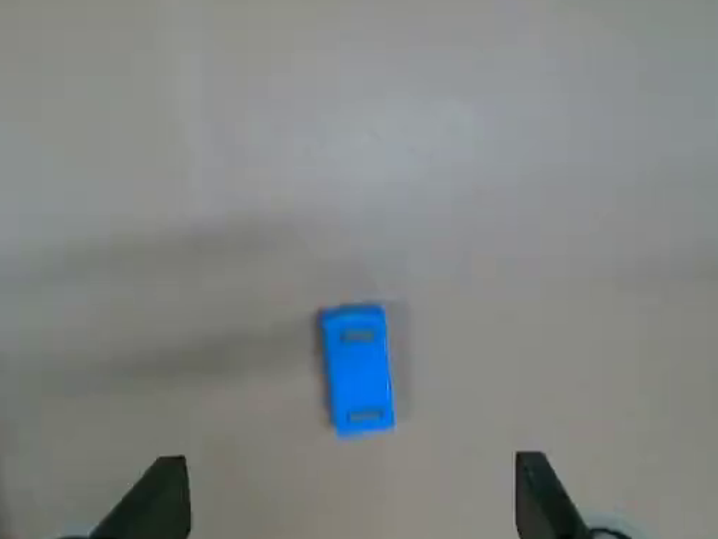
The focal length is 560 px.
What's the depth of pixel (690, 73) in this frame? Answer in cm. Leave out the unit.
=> 49.2
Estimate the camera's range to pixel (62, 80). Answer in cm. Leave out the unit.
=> 45.7
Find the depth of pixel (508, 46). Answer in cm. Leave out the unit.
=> 47.8
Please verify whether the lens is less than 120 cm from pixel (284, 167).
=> yep
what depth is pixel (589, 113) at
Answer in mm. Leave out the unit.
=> 491
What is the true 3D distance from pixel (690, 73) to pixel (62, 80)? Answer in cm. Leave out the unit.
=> 54.8
